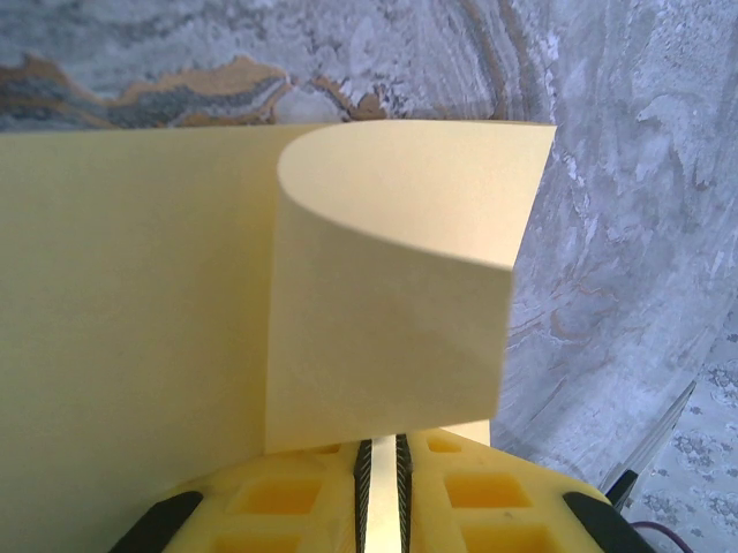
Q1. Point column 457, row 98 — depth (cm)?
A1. 7.3 centimeters

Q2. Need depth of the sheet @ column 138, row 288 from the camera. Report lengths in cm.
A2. 5.1 centimeters

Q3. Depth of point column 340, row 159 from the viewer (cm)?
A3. 6.2 centimeters

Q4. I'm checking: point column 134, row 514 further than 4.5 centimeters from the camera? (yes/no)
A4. yes

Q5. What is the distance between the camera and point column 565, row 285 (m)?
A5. 0.137 meters

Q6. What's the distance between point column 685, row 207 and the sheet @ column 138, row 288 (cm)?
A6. 22.5 centimeters

